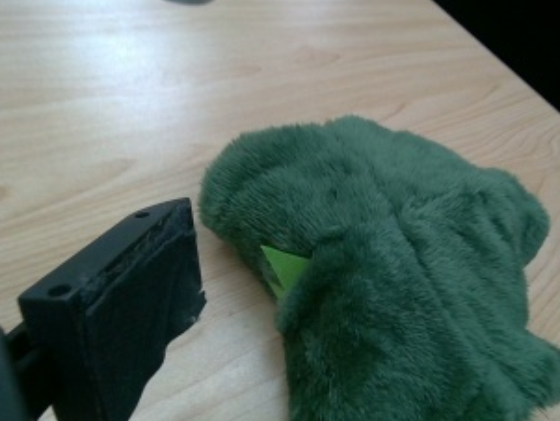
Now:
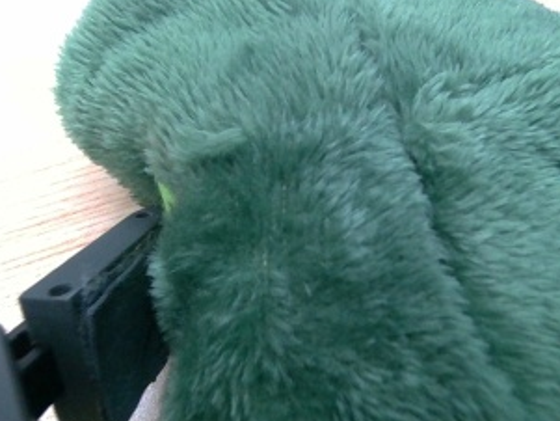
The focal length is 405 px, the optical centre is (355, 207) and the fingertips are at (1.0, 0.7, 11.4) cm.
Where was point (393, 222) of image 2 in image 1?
[404, 260]
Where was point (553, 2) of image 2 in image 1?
[456, 126]
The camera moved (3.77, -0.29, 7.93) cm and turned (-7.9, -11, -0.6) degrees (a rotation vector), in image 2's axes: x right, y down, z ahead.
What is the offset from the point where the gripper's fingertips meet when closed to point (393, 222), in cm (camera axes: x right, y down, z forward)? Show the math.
In image 1: (404, 260)
Lens distortion: small
Corrected for the turn = (404, 260) rotated by (7.9, 11, 0.6) degrees = (485, 206)
Disparity in x = 485 - 393 = 92 px
Pixels from centre = 485 - 355 = 130 px
Depth = (focal length · move right - pixels from centre · move ahead) / disparity = (405 · 3.77 - 130 · 7.93) / 92 = (1526.85 - 1030.9) / 92 = 495.95 / 92 = 5.4 cm
Right of the camera = (x - centre x) · depth / focal length = (393 - 355) · 5.4 / 405 = 0.5 cm
Down from the camera = (y - centre y) · depth / focal length = (222 - 207) · 5.4 / 405 = 0.2 cm
From the fingertips = (right, down, depth) - fingertips = (0.5, 0.2, 5.4) - (1.0, 0.7, 11.4) = (-0.5, -0.5, -6.0) cm
Between the fingers? no
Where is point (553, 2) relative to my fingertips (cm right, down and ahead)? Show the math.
In image 1: (456, 126)
Lens distortion: small
Corrected for the turn = (456, 126) rotated by (7.9, 11, 0.6) degrees = (551, 59)
Disparity in y = 59 - 2 = 57 px
Pixels from centre = 59 - 207 = -148 px
Depth = (focal length · move down - pixels from centre · move ahead) / disparity = (405 · (-0.29) - (-148) · 7.93) / 57 = (-117.45 - (-1173.64)) / 57 = 1056.19 / 57 = 18.5 cm
Right of the camera = (x - centre x) · depth / focal length = (553 - 355) · 18.5 / 405 = 9.0 cm
Down from the camera = (y - centre y) · depth / focal length = (2 - 207) · 18.5 / 405 = -9.4 cm
From the fingertips = (right, down, depth) - fingertips = (9.0, -9.4, 18.5) - (1.0, 0.7, 11.4) = (8.0, -10.1, 7.1) cm
Between the fingers? no
